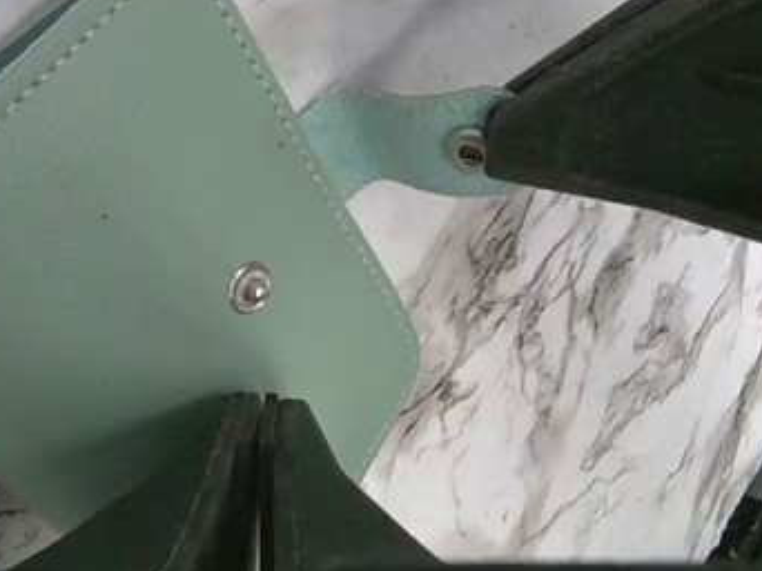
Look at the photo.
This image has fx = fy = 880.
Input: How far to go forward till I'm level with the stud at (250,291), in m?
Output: 0.013 meters
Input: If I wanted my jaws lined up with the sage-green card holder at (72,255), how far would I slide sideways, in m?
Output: 0.025 meters left
